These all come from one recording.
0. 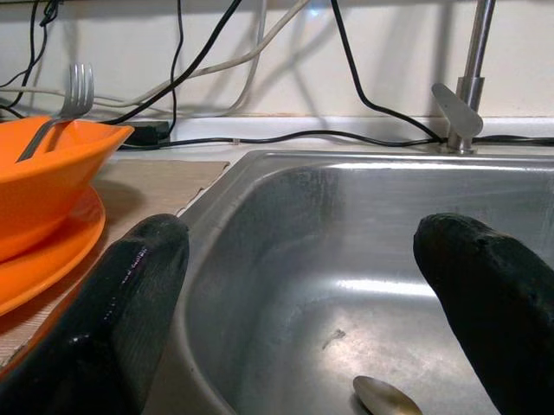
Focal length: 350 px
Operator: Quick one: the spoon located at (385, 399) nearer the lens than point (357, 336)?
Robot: yes
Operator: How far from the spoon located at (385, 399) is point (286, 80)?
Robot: 40.2 cm
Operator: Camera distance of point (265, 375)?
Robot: 32.6 cm
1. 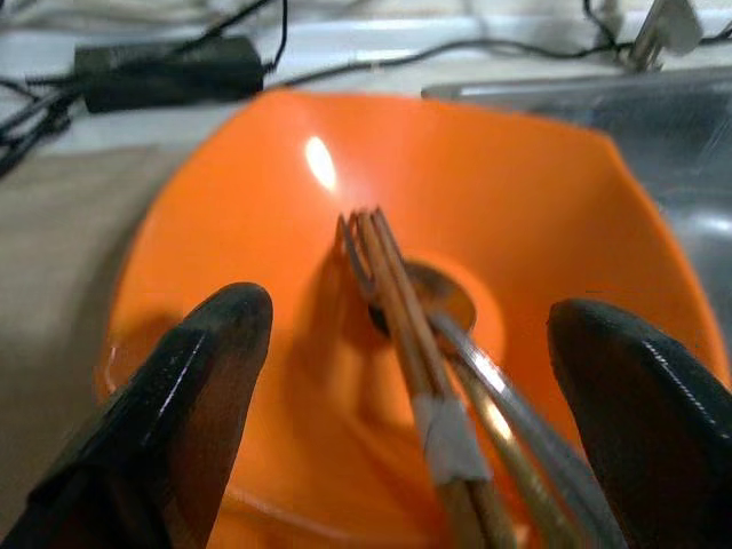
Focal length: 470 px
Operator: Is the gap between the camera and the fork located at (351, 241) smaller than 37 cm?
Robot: yes
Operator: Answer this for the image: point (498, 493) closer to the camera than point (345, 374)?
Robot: yes
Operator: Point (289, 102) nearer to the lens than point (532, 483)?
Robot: no
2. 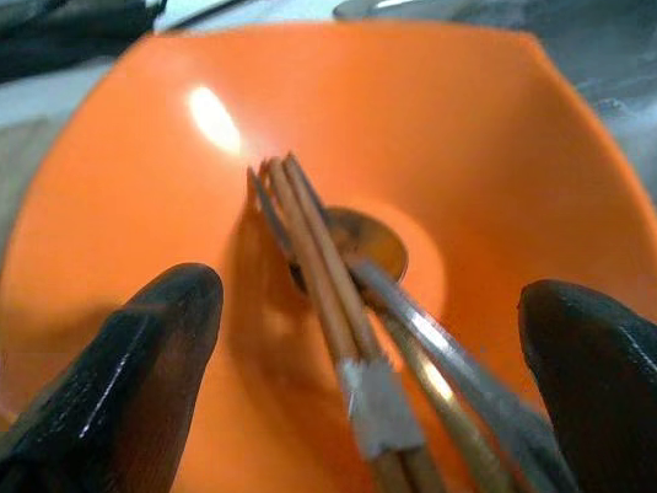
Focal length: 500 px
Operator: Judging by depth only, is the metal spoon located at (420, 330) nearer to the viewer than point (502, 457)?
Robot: no
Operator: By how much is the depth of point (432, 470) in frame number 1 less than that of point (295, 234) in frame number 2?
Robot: 6.6 cm
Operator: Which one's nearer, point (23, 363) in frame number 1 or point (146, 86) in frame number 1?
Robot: point (23, 363) in frame number 1
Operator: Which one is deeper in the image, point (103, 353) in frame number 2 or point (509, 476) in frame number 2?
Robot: point (509, 476) in frame number 2
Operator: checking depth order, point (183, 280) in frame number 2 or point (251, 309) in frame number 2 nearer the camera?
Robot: point (183, 280) in frame number 2
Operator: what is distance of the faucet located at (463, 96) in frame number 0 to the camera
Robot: 40.9 cm
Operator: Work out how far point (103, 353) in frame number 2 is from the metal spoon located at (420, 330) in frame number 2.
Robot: 8.7 cm
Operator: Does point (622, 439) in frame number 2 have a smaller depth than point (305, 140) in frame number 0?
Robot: yes
